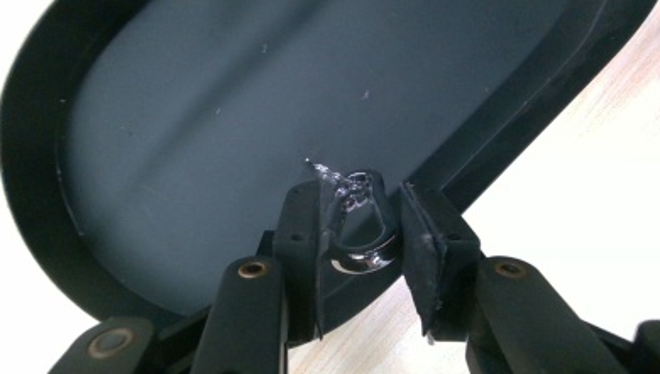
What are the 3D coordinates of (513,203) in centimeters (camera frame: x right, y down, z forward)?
(8.9, 0.8, 17.9)

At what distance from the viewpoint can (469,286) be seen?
7.6 centimetres

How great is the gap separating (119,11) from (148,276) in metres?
0.111

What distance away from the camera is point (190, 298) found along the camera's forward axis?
16.0cm

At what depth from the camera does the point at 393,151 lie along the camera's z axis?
169mm

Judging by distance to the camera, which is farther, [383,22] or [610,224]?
[610,224]

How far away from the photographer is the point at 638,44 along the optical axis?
0.607ft

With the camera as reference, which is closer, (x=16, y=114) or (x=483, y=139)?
(x=16, y=114)

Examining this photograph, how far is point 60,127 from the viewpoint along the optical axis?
0.148m

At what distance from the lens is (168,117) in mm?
155

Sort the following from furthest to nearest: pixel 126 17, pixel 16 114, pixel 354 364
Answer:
1. pixel 354 364
2. pixel 126 17
3. pixel 16 114

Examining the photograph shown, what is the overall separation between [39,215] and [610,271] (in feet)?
0.852

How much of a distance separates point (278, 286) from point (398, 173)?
0.374ft

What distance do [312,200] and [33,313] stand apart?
142 mm

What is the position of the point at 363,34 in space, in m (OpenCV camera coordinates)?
(0.015, -0.068, 0.165)

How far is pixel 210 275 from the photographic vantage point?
161 mm

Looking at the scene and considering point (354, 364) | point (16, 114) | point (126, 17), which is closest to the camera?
point (16, 114)

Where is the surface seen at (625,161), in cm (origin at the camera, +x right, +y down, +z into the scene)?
(15.1, -1.3, 18.7)

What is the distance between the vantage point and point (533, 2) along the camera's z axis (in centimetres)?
17.6

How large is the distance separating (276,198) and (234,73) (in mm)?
57

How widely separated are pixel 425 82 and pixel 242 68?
0.083 metres

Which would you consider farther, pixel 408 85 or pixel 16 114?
pixel 408 85

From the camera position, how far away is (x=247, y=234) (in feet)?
0.532
